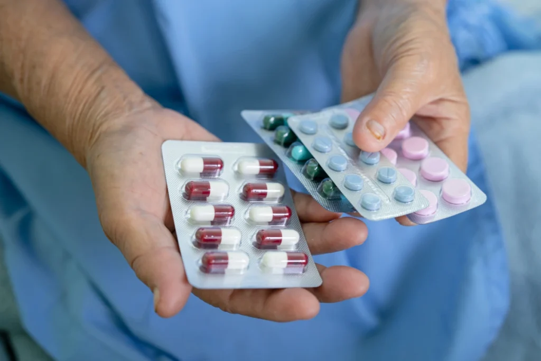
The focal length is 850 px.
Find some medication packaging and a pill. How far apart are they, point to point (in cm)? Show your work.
Medication packaging: pixel (235, 217), depth ≈ 35.0 cm
Pill: pixel (224, 262), depth ≈ 31.7 cm
Gap across the image ≈ 1.6 cm
Depth gap = 35.0 − 31.7 = 3.3 cm
Straight-line distance = √(gap across the image² + depth gap²) = √(1.6² + 3.3²) = 3.7 cm
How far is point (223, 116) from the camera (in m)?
0.429
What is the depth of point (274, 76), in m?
0.426
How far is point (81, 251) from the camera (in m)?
0.376
